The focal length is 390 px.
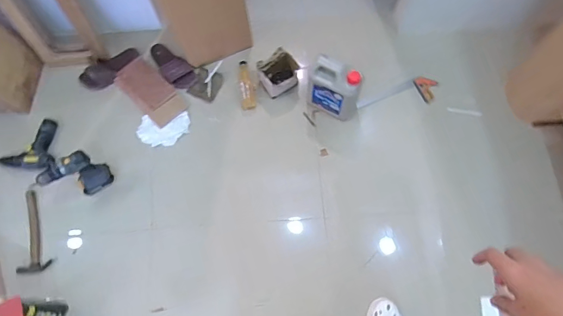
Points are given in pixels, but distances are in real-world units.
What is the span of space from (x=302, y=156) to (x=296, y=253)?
1.159ft

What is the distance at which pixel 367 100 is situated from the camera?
168.7 centimetres

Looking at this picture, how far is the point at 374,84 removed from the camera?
1.64m

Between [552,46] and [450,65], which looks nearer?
[552,46]

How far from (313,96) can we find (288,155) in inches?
9.43

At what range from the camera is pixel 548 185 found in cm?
147.4

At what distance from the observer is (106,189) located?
1.41 metres

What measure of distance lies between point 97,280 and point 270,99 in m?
0.89

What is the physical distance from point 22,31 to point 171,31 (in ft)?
1.74

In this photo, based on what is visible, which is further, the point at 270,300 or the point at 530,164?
the point at 530,164

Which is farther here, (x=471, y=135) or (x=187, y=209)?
(x=471, y=135)

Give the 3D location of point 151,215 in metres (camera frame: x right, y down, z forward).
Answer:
(-0.464, 0.204, 1.401)

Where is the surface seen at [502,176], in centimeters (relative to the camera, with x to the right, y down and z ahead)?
(90.0, 7.4, 159.8)

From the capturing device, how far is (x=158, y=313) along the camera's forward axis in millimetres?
1305

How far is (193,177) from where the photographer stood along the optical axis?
1.46 meters

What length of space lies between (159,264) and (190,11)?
94.3cm

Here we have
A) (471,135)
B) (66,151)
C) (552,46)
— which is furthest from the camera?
(471,135)

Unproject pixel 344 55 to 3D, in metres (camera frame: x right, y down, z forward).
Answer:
(0.261, -0.422, 1.619)

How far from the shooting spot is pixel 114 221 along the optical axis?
54.40 inches

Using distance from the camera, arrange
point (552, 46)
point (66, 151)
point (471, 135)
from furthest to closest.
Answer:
point (471, 135) → point (66, 151) → point (552, 46)

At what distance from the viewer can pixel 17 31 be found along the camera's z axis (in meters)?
1.43

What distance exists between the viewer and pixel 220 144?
150.0 cm

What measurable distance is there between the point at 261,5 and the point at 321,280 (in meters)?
1.31
